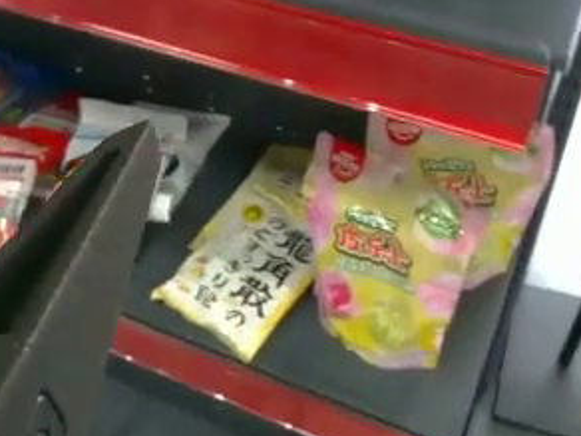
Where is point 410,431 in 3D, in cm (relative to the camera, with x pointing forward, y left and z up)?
(60.0, -11.1, -19.3)

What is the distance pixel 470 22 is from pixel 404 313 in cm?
34.5

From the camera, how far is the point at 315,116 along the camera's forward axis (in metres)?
0.787

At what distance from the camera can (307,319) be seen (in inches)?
26.73

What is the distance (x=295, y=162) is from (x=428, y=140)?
24.9 cm

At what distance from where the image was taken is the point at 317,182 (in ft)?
1.945

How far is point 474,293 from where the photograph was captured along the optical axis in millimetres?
687

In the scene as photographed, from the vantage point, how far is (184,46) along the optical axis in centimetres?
34.8

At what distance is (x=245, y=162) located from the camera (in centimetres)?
83.0

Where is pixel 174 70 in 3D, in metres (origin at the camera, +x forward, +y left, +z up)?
(0.853, 0.149, 0.192)

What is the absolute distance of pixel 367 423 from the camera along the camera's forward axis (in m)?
0.615

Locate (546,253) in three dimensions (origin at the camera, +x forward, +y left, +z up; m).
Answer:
(1.313, -0.530, -0.075)

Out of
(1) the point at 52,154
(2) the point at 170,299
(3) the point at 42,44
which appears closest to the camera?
(2) the point at 170,299

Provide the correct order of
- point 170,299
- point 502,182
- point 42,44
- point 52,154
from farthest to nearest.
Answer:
point 42,44
point 52,154
point 170,299
point 502,182

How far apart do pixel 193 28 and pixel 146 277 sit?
427mm

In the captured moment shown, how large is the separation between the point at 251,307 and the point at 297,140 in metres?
0.246

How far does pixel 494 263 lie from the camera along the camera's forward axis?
0.673m

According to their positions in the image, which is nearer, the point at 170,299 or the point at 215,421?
the point at 170,299

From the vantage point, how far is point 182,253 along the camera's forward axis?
0.740m

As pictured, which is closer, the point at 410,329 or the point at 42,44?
the point at 410,329

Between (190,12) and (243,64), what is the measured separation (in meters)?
0.040

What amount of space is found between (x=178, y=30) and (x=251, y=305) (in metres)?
0.375

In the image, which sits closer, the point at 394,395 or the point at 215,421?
the point at 394,395
